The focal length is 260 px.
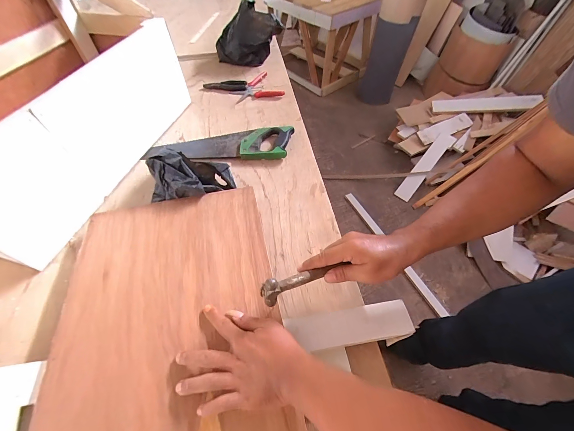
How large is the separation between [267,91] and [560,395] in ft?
4.696

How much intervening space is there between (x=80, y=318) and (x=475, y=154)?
1.725 metres

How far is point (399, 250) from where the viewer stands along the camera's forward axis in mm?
373

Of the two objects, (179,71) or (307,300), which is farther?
(179,71)

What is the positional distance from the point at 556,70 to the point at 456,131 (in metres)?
0.617

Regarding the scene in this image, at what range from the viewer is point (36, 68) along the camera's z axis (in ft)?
2.062

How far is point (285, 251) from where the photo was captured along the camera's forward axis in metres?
0.531

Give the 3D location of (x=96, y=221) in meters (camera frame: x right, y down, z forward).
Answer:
(-0.375, 0.012, 0.513)

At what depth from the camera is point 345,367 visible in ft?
1.332

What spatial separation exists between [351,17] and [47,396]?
2181mm

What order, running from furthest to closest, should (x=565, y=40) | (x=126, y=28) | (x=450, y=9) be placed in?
1. (x=450, y=9)
2. (x=565, y=40)
3. (x=126, y=28)

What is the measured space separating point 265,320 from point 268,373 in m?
0.074

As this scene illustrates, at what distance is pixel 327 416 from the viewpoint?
0.246 metres

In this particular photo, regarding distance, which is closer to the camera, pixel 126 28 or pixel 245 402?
pixel 245 402

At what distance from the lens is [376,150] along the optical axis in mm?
1686

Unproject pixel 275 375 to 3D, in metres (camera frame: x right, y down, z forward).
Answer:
(-0.015, 0.199, 0.325)

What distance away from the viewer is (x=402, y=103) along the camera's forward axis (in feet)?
6.888

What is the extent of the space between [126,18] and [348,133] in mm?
1397

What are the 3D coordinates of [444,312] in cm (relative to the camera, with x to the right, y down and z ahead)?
(69.8, 42.9, 115.7)

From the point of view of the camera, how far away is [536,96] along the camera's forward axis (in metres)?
1.443

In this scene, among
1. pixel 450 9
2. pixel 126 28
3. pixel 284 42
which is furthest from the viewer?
pixel 284 42

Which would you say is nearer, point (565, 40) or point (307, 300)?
point (307, 300)

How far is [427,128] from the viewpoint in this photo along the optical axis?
153.3 cm
